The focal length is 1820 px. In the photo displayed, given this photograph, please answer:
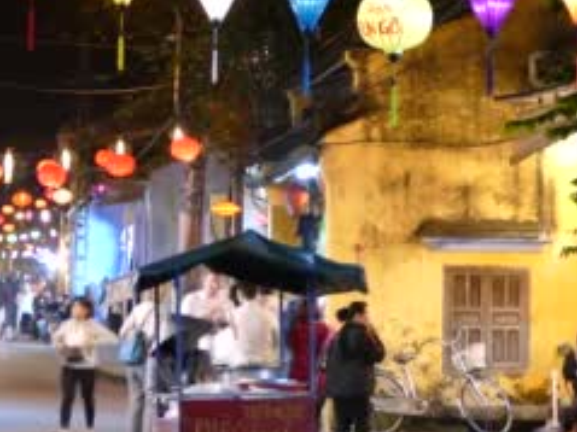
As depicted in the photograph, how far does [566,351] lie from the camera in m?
25.4

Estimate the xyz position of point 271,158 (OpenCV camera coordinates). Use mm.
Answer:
(-284, -980, 30863)

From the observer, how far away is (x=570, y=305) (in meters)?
26.4

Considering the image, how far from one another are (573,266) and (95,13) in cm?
1429

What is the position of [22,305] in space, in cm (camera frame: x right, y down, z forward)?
(-1113, 376, 7677)

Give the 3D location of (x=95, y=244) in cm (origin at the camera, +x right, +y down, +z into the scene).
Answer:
(-697, 105, 6603)

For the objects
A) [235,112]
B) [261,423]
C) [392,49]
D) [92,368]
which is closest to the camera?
[261,423]

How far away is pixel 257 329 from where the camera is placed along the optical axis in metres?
20.7

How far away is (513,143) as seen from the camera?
2616 cm

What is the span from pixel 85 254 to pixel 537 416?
1716 inches

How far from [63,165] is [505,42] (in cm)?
1842

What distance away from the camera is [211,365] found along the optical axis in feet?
56.3

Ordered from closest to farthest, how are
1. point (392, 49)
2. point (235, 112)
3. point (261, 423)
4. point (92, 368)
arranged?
point (261, 423) < point (392, 49) < point (92, 368) < point (235, 112)

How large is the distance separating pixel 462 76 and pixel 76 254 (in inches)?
1721

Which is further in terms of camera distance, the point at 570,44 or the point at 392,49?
the point at 570,44

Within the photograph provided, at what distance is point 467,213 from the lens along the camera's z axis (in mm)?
26193

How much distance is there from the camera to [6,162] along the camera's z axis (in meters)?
41.7

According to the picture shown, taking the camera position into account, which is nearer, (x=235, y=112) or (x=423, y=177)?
(x=423, y=177)

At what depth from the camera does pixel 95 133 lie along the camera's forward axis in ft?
166

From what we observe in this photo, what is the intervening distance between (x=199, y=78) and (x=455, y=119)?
11.6m

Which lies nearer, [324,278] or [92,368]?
[324,278]

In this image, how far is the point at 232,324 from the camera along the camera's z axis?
20.7m

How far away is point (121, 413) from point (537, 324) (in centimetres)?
759
